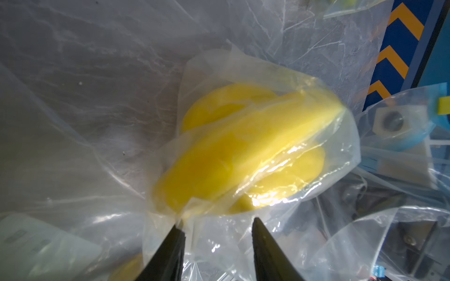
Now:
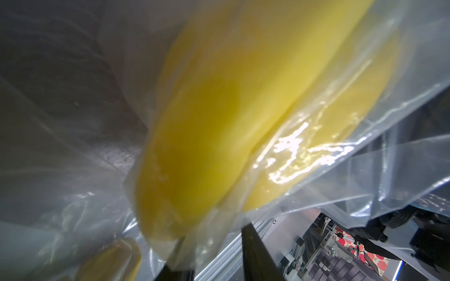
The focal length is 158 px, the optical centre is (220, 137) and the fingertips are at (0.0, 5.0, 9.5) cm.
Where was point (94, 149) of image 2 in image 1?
[130, 181]
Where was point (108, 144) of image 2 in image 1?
[140, 178]
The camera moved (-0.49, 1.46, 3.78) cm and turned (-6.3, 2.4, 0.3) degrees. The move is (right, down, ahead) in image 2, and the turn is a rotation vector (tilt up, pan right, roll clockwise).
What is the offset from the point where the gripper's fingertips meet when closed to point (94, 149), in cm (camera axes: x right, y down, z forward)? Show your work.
In image 1: (130, 181)
Lens distortion: small
Corrected for the turn = (130, 181) rotated by (6.3, -2.4, -0.3) degrees = (124, 164)
Parallax in x = 124 − 94 = 30 px
Pixels from centre = 124 − 220 = -96 px
Depth = (focal length × move right − pixels from centre × move ahead) / parallax = (158 × (-0.49) − (-96) × 3.78) / 30 = (-77.42 − (-362.88)) / 30 = 285.46 / 30 = 9.5 cm
Right of the camera = (x − centre x) × depth / focal length = (94 − 220) × 9.5 / 158 = -7.6 cm
Down from the camera = (y − centre y) × depth / focal length = (149 − 137) × 9.5 / 158 = 0.7 cm
From the fingertips = (right, down, depth) − fingertips = (-7.6, 0.7, 9.5) − (0.0, 5.0, 9.5) = (-7.6, -4.3, 0.0) cm
Between the fingers? no
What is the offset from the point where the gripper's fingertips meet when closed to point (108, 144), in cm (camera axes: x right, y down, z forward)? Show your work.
In image 1: (140, 178)
Lens distortion: small
Corrected for the turn = (140, 178) rotated by (6.3, -2.4, -0.3) degrees = (134, 161)
Parallax in x = 134 − 108 = 26 px
Pixels from centre = 134 − 220 = -86 px
Depth = (focal length × move right − pixels from centre × move ahead) / parallax = (158 × (-0.49) − (-86) × 3.78) / 26 = (-77.42 − (-325.08)) / 26 = 247.66 / 26 = 9.5 cm
Right of the camera = (x − centre x) × depth / focal length = (108 − 220) × 9.5 / 158 = -6.7 cm
Down from the camera = (y − centre y) × depth / focal length = (144 − 137) × 9.5 / 158 = 0.4 cm
From the fingertips = (right, down, depth) − fingertips = (-6.7, 0.4, 9.5) − (0.0, 5.0, 9.5) = (-6.7, -4.6, 0.0) cm
Between the fingers? no
